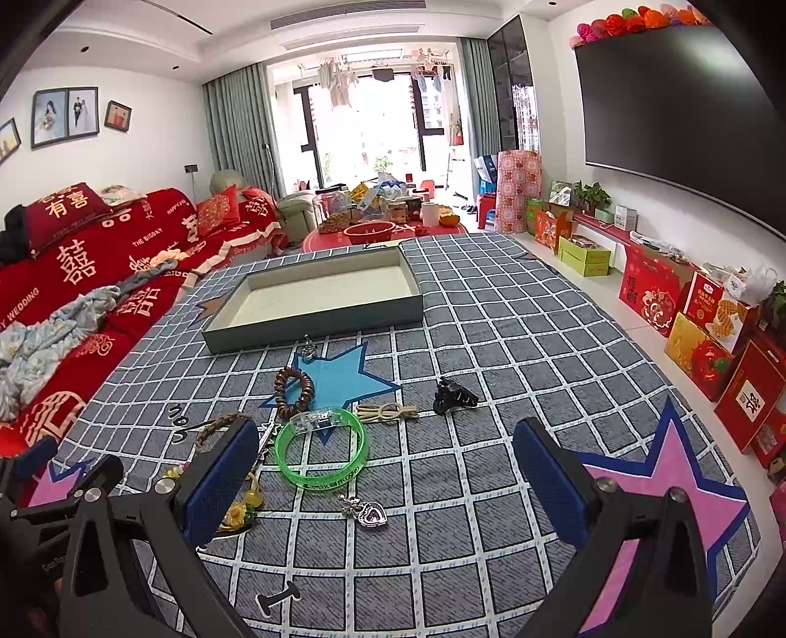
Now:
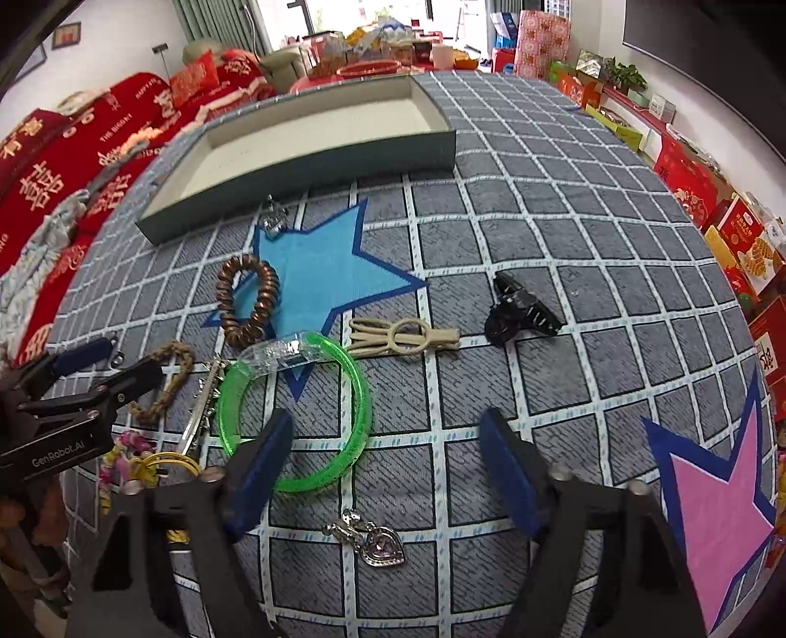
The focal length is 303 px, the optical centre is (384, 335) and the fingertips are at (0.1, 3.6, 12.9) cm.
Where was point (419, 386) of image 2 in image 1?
[395, 436]
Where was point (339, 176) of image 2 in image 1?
[349, 326]
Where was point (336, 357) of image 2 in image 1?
[349, 419]
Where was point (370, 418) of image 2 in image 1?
[368, 452]
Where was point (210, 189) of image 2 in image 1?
[259, 323]
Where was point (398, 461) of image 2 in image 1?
[383, 471]
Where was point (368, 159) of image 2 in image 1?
[368, 315]
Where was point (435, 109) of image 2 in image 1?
[413, 278]
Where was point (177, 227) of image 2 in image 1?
[234, 345]
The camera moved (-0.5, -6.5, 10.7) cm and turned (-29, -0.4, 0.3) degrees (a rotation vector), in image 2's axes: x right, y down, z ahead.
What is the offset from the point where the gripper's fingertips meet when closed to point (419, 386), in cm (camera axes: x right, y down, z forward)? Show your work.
Match in image 1: (395, 436)
Lens distortion: small
Corrected for the turn = (395, 436) rotated by (29, 0.4, -0.3) degrees = (397, 278)
Parallax in y = 278 − 386 = -108 px
Pixels from centre = 278 − 335 = -57 px
Depth = (focal length × move down − pixels from centre × move ahead) ÷ parallax = (303 × (-6.5) − (-57) × 10.7) ÷ (-108) = (-1969.5 − (-609.9)) ÷ (-108) = -1359.6 ÷ (-108) = 12.6 cm
Right of the camera = (x − centre x) × depth ÷ focal length = (419 − 384) × 12.6 ÷ 303 = 1.5 cm
Down from the camera = (y − centre y) × depth ÷ focal length = (386 − 335) × 12.6 ÷ 303 = 2.1 cm
From the fingertips = (right, down, depth) − fingertips = (1.5, 2.1, 12.6) − (0.1, 3.6, 12.9) = (1.4, -1.5, -0.3) cm
Between the fingers? maybe
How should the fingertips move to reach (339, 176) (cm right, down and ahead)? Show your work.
Match in image 1: (349, 326)
Lens distortion: too large to triangulate
Depth ≈ 20.5 cm
Right of the camera ≈ -3.4 cm
Down from the camera ≈ -12.0 cm
From the fingertips = (right, down, depth) − fingertips = (-3.4, -12.0, 20.5) − (0.1, 3.6, 12.9) = (-3.5, -15.6, 7.6) cm
Between the fingers? no
